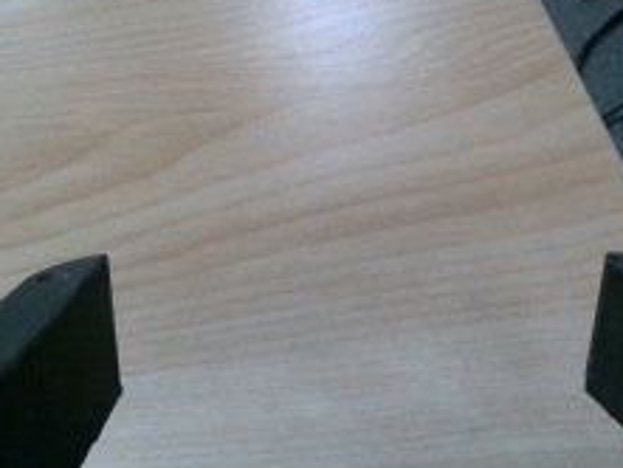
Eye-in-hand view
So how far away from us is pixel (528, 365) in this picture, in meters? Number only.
0.140
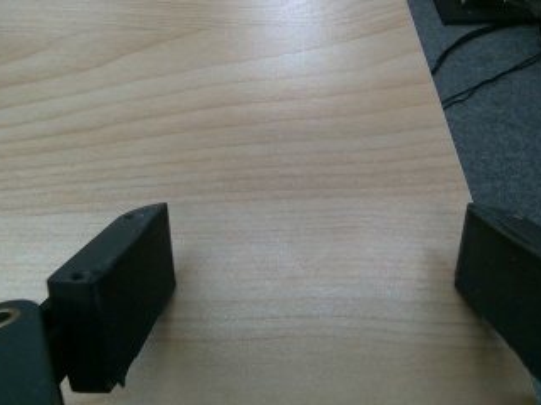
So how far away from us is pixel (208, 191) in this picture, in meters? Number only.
0.118
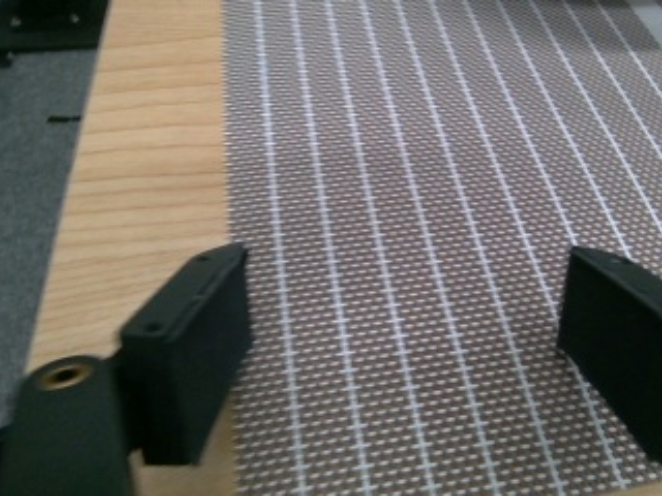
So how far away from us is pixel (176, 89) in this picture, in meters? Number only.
0.146
